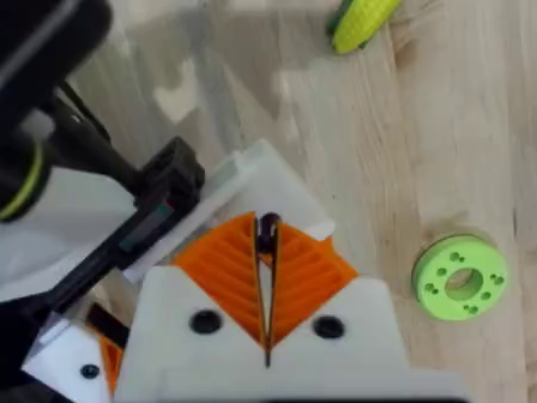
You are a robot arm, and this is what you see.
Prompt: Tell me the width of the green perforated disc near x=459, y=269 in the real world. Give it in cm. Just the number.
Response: 8.6

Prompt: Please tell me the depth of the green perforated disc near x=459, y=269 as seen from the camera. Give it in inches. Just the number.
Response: 17.4

